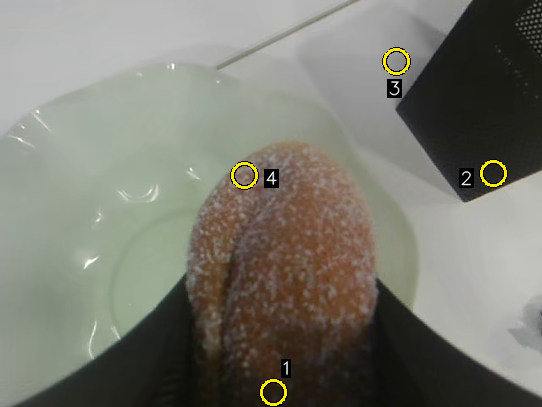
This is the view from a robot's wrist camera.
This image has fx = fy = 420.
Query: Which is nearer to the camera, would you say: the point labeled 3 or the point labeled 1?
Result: point labeled 1
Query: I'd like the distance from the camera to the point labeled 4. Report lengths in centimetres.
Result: 10.8
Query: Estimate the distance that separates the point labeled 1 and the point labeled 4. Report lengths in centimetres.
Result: 5.1
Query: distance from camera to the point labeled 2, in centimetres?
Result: 21.2
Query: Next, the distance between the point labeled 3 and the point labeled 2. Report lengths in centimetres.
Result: 9.9
